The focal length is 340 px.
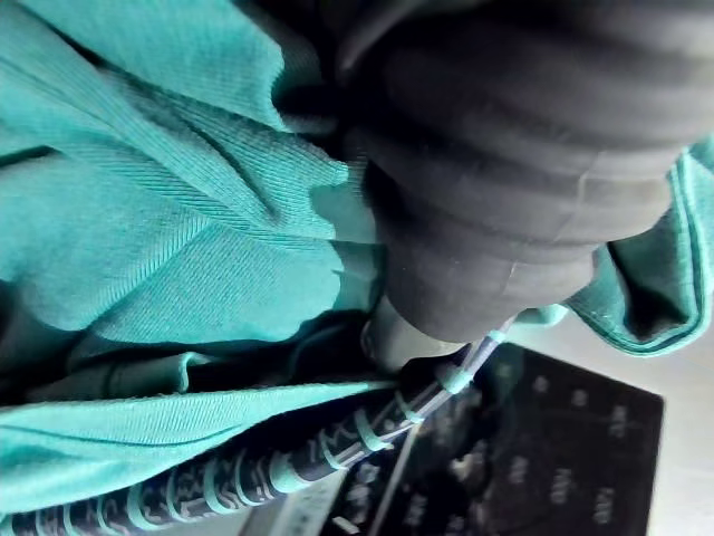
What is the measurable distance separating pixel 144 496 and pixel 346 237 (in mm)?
95

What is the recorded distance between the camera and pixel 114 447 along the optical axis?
82mm

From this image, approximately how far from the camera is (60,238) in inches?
2.75

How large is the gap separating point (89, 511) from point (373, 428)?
3.48 inches

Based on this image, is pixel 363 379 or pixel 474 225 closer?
pixel 474 225

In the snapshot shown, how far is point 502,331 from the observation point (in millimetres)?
80

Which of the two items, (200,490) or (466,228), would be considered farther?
(200,490)

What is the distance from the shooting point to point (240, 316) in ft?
0.277

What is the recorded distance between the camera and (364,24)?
2.09 inches

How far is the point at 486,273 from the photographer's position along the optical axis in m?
0.065

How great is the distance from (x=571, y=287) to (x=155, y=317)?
0.092 m

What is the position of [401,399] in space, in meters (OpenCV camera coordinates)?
(0.009, 0.031, 0.089)

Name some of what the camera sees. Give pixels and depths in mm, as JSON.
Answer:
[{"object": "garment", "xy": [167, 222], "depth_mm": 70}]

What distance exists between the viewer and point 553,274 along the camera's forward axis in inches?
2.60

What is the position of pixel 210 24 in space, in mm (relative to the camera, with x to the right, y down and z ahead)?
(-25, -41, 54)

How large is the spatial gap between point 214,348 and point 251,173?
0.050 meters

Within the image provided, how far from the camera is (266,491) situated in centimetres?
9.2

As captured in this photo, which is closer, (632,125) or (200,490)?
(632,125)
